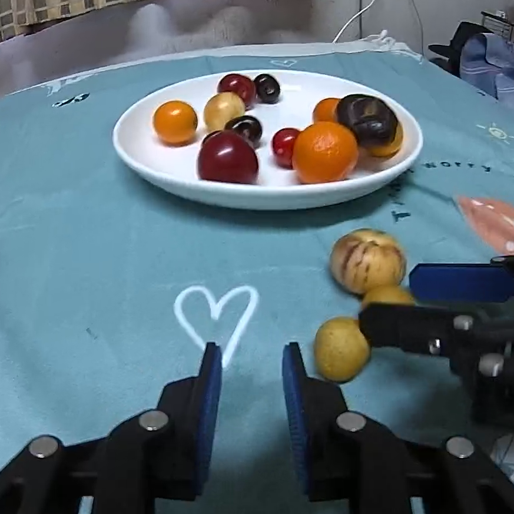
<question>Would the yellow-brown round fruit at column 342, row 350 make it through a 0.5 inches-wide passage?</question>
<answer>no</answer>
<question>Camera-wise, the dark fruit at column 225, row 158 or the white oval plate at column 297, row 84, which is closer?</question>
<answer>dark fruit</answer>
<question>How far is the yellow-brown round fruit at column 342, row 350 from where the picture was taken (inches)? Leave out the unit.</question>
<answer>5.7</answer>
